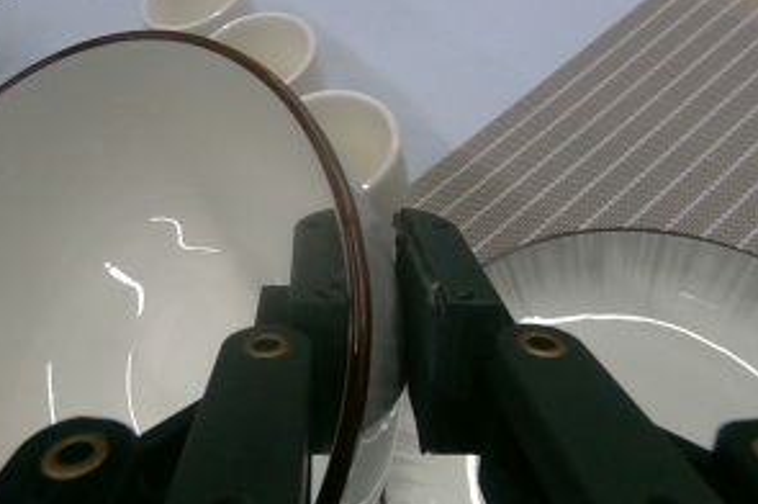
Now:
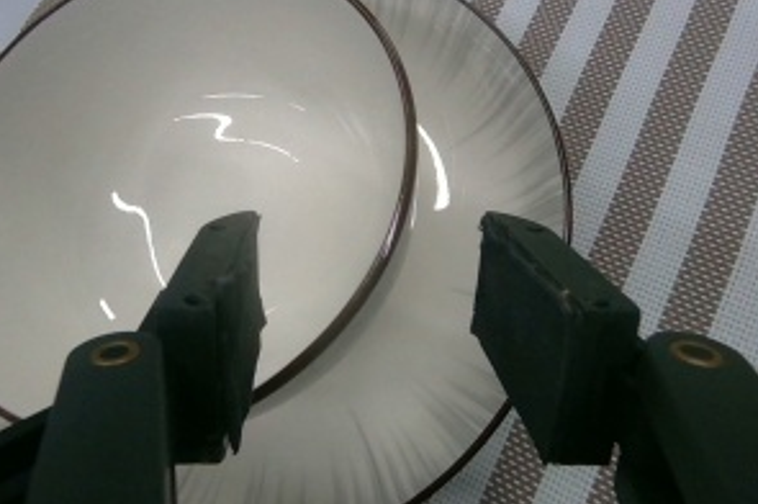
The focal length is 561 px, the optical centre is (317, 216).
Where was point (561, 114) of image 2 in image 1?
out of view
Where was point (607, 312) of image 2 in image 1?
on the gripper
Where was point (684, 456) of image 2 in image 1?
on the gripper
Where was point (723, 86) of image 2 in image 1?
out of view
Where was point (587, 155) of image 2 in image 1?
out of view
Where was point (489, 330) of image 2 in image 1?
on the gripper
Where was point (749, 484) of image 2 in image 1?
on the gripper
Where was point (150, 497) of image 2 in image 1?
on the gripper
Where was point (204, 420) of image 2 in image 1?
on the gripper
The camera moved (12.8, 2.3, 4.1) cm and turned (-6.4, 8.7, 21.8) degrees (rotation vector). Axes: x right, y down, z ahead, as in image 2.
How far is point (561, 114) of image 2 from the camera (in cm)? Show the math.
Same point in image 1: out of view, so can't triangulate
Depth by eye ≈ 17.9 cm
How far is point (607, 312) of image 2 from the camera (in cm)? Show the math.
Same point in image 1: it moves with the camera, so can't triangulate
Depth by eye ≈ 6.8 cm
